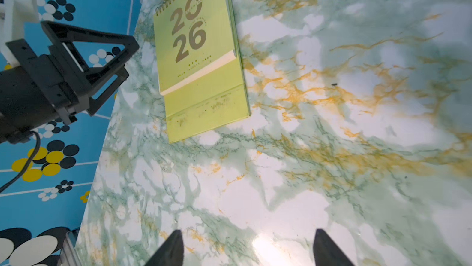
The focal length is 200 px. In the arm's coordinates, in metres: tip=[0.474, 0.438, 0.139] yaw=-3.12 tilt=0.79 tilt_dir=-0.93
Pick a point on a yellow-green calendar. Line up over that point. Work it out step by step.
Yellow-green calendar: pixel (200, 71)
Where the gripper would land: (307, 200)
Error right in the image: about -0.138 m
Error up in the image: about 0.150 m
Image right, in the arm's axes = (cos(yaw), sin(yaw)) = (cos(-3.12), sin(-3.12)) = (-1.000, -0.022)
Image up, in the arm's axes = (-sin(yaw), cos(yaw)) = (0.022, -1.000)
Move = error right * image right + error up * image up = -0.138 * (-1.000, -0.022) + 0.150 * (0.022, -1.000) = (0.141, -0.147) m
New position = tip + move = (0.474, 0.438) + (0.141, -0.147) = (0.615, 0.291) m
Length of the move = sqrt(0.141^2 + (-0.147)^2) = 0.204 m
Lined up before the move (within 0.02 m)? 0.204 >= 0.02, so no
